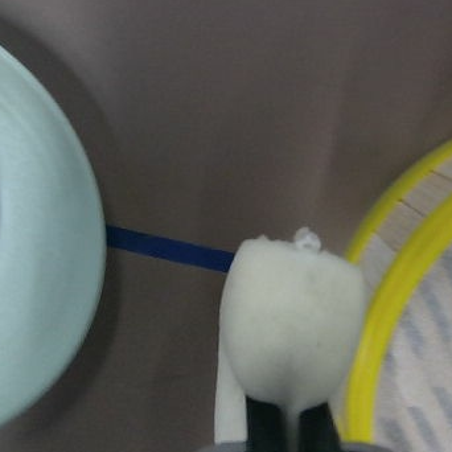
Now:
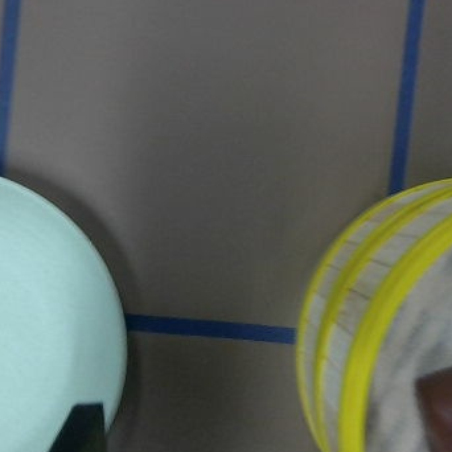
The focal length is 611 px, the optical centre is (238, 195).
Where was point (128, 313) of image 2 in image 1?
[113, 223]
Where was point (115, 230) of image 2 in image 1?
[110, 115]
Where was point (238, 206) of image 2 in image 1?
[279, 109]
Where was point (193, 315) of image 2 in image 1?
[198, 241]
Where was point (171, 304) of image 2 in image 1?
[171, 223]
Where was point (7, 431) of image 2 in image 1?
out of view
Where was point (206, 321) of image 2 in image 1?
[214, 252]
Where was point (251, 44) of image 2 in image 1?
out of view
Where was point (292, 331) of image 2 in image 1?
hidden
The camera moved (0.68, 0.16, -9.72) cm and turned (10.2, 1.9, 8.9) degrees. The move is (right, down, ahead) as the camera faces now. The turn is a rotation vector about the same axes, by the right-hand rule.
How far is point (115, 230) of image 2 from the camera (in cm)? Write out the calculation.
Same point in image 1: (110, 115)
Lens distortion: small
With the camera's turn undone = (110, 115) rotated by (-10.2, -1.9, -8.9) degrees = (87, 246)
Disparity in x = 87 - 115 = -28 px
Pixels from centre = 87 - 238 = -151 px
Depth = (focal length × move right - pixels from centre × move ahead) / disparity = (611 × 0.68 - (-151) × (-9.72)) / (-28) = (415.48 - 1467.72) / (-28) = -1052.24 / (-28) = 37.6 cm
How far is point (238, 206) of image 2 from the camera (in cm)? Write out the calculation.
Same point in image 1: (279, 109)
Lens distortion: small
With the camera's turn undone = (279, 109) rotated by (-10.2, -1.9, -8.9) degrees = (253, 214)
Disparity in x = 253 - 238 = 15 px
Pixels from centre = 253 - 238 = 15 px
Depth = (focal length × move right - pixels from centre × move ahead) / disparity = (611 × 0.68 - 15 × (-9.72)) / 15 = (415.48 - (-145.8)) / 15 = 561.28 / 15 = 37.4 cm
